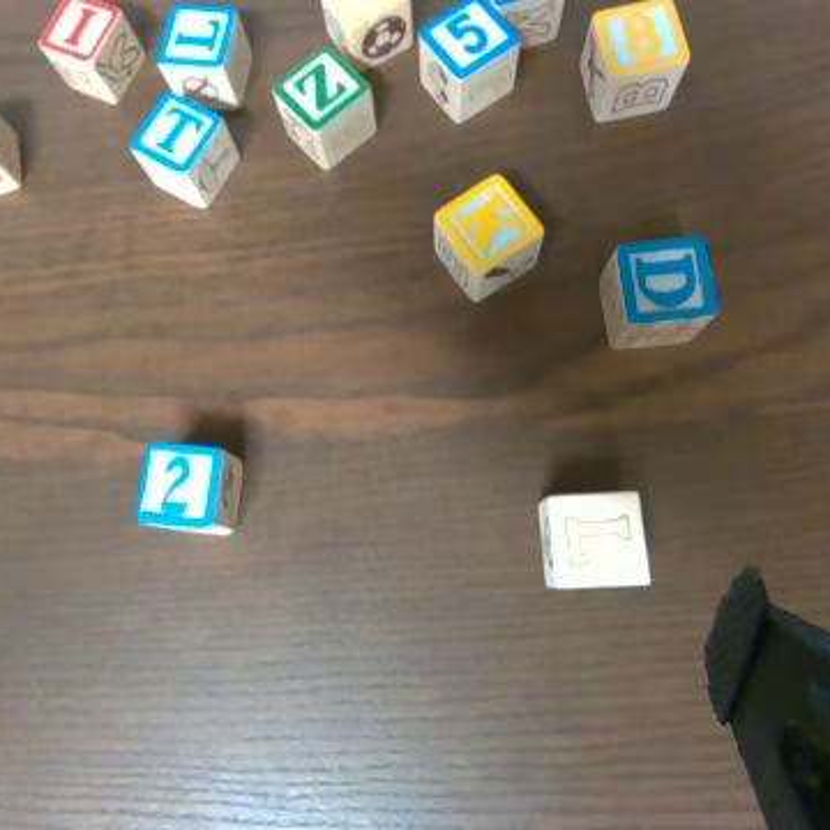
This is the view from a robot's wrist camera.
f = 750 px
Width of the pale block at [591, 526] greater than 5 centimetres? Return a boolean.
false
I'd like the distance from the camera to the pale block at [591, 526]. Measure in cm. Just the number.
24.5
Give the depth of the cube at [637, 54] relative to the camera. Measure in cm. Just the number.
28.0
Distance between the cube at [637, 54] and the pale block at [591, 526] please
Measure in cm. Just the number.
17.9
